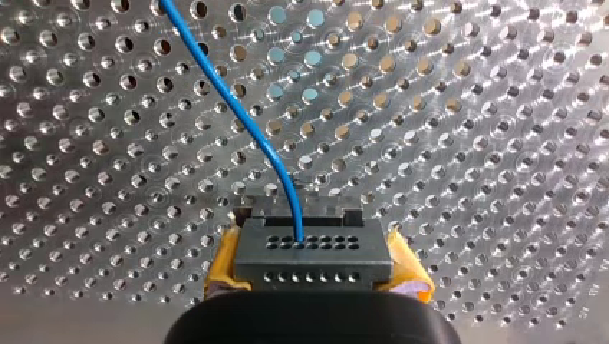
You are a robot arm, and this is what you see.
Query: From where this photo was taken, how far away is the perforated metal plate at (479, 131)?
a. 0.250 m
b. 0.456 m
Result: a.
